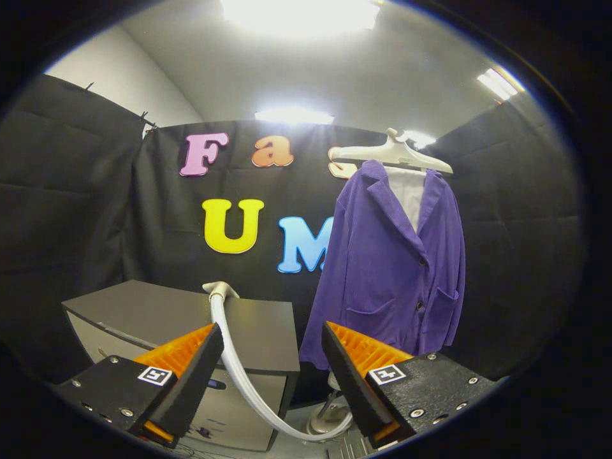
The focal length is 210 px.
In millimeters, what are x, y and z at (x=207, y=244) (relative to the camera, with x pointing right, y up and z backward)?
(-473, -81, -928)

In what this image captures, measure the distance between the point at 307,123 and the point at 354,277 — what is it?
1.13m

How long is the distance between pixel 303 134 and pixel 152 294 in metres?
1.17

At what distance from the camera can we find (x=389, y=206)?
1.465ft

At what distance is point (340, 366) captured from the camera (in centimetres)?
9.3

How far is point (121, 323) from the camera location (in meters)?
0.23

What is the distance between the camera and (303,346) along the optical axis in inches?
18.86

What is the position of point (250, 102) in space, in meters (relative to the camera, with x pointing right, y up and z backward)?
(-0.695, 2.111, -2.393)

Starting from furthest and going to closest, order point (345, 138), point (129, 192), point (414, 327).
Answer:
point (345, 138), point (129, 192), point (414, 327)

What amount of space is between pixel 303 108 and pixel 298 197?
7.784 feet

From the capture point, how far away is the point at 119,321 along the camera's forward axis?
234mm

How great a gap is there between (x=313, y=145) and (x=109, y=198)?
1.15m

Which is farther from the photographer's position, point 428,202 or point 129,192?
point 129,192

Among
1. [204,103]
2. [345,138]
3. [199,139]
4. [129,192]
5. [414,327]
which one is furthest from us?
[204,103]

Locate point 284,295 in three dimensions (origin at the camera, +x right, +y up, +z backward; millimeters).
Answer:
(-100, -369, -971)

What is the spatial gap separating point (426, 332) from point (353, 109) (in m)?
3.11

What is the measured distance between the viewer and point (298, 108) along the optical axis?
2.56 m

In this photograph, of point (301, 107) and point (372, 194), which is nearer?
point (372, 194)

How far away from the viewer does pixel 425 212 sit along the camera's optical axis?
1.502 feet

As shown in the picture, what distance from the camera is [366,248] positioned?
454 mm

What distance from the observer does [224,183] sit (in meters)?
1.00

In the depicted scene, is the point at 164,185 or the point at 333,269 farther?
the point at 164,185

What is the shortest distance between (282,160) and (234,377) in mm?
1105
